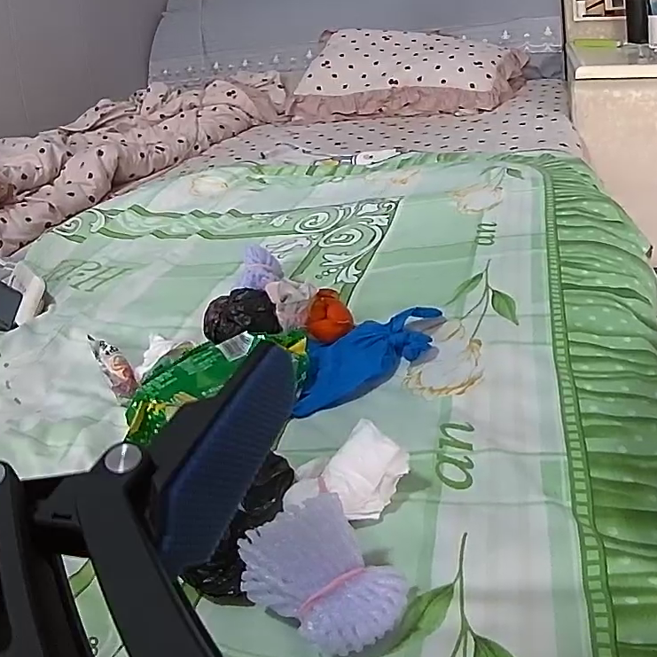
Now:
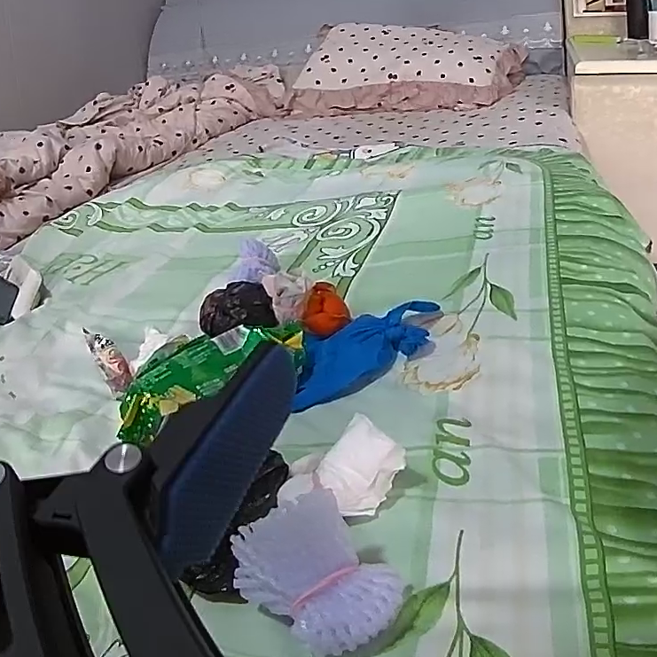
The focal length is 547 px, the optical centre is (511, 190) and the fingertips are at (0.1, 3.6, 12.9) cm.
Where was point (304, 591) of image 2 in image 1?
[312, 593]
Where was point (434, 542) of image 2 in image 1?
[439, 544]
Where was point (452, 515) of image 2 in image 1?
[456, 518]
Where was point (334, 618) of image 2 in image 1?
[342, 619]
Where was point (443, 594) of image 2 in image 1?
[448, 595]
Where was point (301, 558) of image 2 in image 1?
[309, 561]
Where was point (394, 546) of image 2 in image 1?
[400, 548]
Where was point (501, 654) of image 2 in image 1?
[505, 654]
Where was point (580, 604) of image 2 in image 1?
[582, 604]
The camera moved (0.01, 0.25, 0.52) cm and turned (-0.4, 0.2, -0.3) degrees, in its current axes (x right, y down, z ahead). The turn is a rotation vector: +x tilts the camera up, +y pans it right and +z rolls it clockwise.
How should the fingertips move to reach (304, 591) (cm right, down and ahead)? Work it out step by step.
Match in image 1: (312, 593)
Lens distortion: too large to triangulate
Estimated depth: about 18.2 cm
Right of the camera: about -9.2 cm
Down from the camera: about 17.9 cm
Offset = (right, down, depth) - fingertips = (-9.2, 17.9, 18.2) - (0.1, 3.6, 12.9) = (-9.3, 14.3, 5.3) cm
Between the fingers? no
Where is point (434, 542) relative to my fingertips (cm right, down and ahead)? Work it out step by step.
Match in image 1: (439, 544)
Lens distortion: too large to triangulate
Estimated depth: about 24.8 cm
Right of the camera: about -4.1 cm
Down from the camera: about 18.9 cm
Offset = (right, down, depth) - fingertips = (-4.1, 18.9, 24.8) - (0.1, 3.6, 12.9) = (-4.2, 15.3, 11.9) cm
Between the fingers? no
